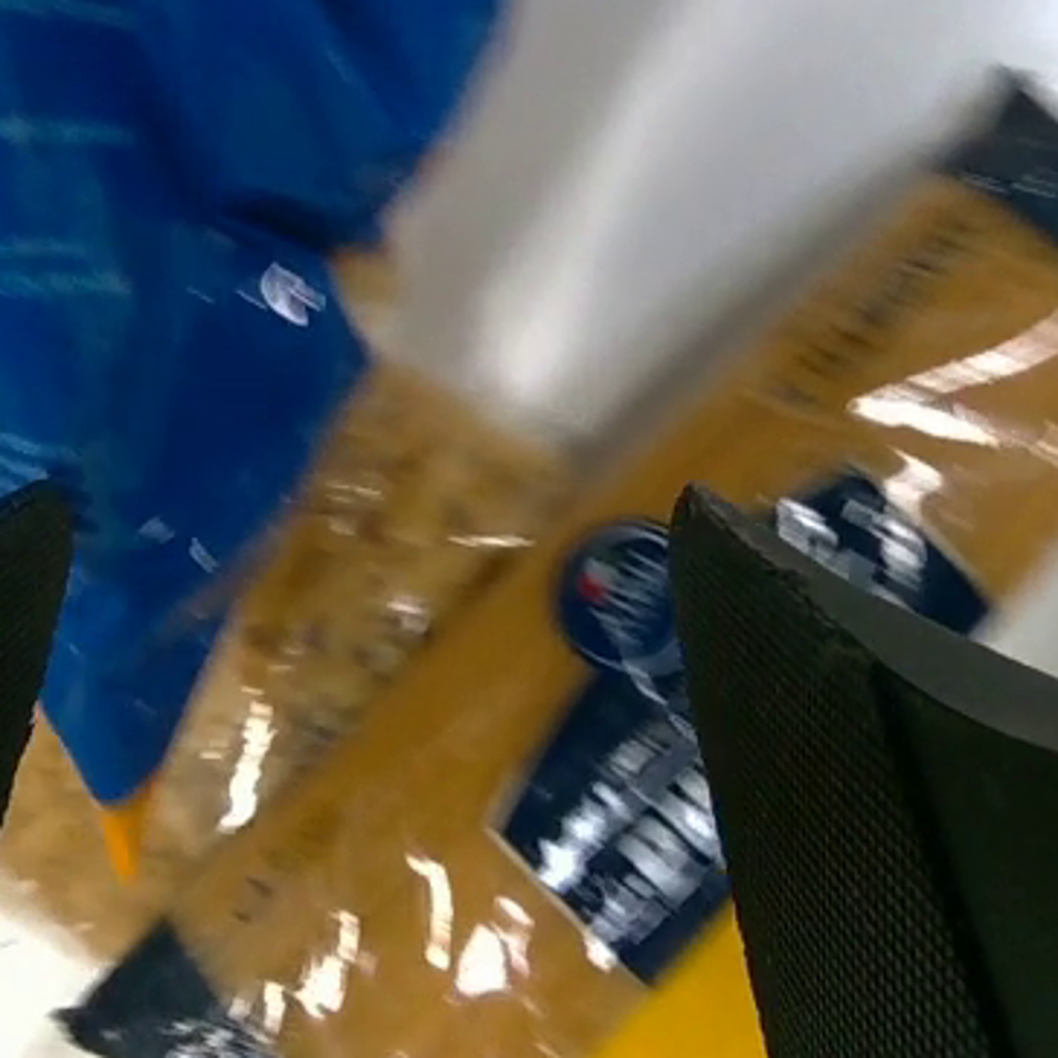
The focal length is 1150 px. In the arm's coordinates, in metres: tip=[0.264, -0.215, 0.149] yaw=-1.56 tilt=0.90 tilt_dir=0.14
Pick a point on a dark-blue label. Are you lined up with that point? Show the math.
Dark-blue label: pixel (620, 821)
Where the gripper would land if it went straight down: (464, 448)
Offset right in the picture ≈ 0.035 m
Offset up in the picture ≈ -0.070 m
Picture right, in the arm's axes = (cos(yaw), sin(yaw)) = (cos(-1.56), sin(-1.56)) = (0.011, -1.000)
Picture up, in the arm's axes = (-sin(yaw), cos(yaw)) = (1.000, 0.011)
Move = offset right × picture right + offset up × picture up = 0.035 × (0.011, -1.000) + (-0.070) × (1.000, 0.011) = (-0.070, -0.036) m
Goal = tip + move = (0.264, -0.215) + (-0.070, -0.036) = (0.194, -0.251) m
Length of the move = √((-0.070)² + (-0.036)²) = 0.079 m
Lined up (within 0.02 m)? 0.079 ≥ 0.02, so no
